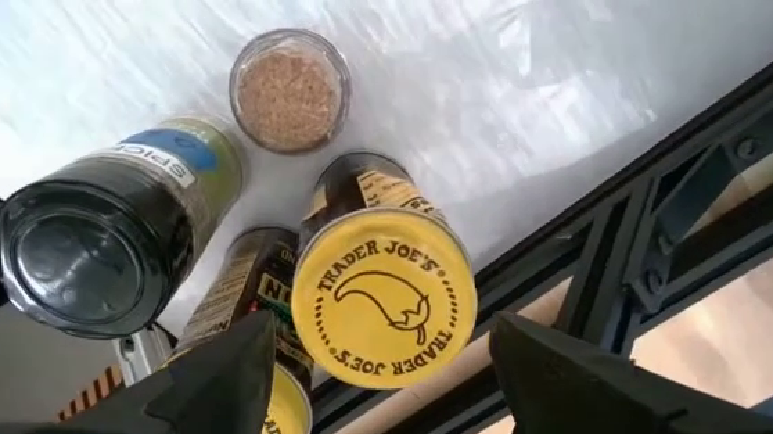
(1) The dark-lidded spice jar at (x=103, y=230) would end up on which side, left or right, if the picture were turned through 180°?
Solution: Right.
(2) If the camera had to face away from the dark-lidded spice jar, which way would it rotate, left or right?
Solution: Right.
